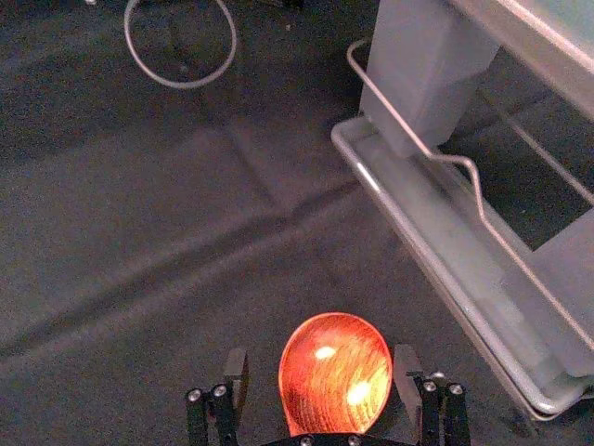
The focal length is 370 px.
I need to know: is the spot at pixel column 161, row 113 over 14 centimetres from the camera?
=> Yes
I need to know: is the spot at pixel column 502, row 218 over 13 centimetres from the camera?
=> Yes
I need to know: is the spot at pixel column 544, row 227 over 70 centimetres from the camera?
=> No
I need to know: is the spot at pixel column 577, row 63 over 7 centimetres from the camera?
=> Yes
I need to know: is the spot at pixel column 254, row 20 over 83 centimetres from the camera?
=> No
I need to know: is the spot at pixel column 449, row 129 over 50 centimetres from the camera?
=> No
